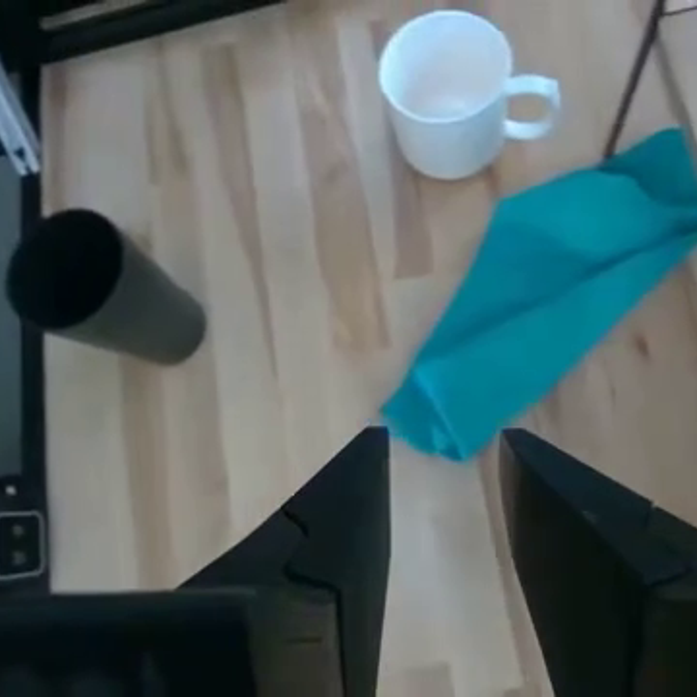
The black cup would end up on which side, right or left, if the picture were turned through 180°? right
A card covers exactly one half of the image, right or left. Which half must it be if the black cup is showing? right
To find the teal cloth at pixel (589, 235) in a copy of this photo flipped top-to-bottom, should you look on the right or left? right
